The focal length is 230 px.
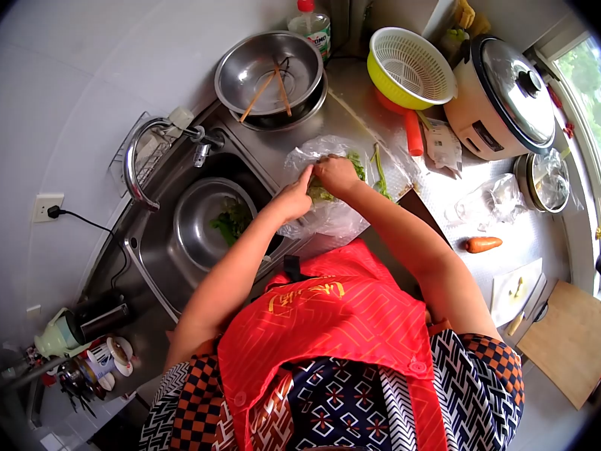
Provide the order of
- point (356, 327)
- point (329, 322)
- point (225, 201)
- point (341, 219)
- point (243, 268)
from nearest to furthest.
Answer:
1. point (356, 327)
2. point (329, 322)
3. point (243, 268)
4. point (341, 219)
5. point (225, 201)

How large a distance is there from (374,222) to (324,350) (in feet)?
0.979

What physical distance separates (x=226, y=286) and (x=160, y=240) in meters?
0.647

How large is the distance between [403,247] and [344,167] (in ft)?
0.660

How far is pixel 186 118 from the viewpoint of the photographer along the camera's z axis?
0.377 m

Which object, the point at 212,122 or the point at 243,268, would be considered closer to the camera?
the point at 243,268

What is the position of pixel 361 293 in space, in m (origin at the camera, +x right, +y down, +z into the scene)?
(0.071, 0.078, 0.255)

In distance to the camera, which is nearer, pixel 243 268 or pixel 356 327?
pixel 356 327

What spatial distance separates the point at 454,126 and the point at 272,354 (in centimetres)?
62.4

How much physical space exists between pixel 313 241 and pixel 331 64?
1.658 ft

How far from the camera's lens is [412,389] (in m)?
0.143

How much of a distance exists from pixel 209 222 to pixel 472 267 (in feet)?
2.904

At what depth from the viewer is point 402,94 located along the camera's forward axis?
0.366 m

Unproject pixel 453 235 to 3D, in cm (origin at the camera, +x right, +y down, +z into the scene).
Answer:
(42.1, 2.8, 53.7)

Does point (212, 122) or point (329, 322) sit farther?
point (212, 122)

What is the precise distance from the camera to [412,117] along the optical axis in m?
0.439

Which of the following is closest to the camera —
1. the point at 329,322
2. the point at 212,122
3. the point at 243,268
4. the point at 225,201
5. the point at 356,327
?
the point at 356,327

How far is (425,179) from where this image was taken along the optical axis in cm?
53.0

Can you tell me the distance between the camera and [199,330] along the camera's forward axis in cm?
27.4

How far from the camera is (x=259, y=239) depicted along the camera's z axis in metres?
0.361

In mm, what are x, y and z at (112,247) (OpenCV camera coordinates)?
(-710, 84, 659)

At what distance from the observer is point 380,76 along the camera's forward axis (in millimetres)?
376

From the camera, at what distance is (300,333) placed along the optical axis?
0.695 ft
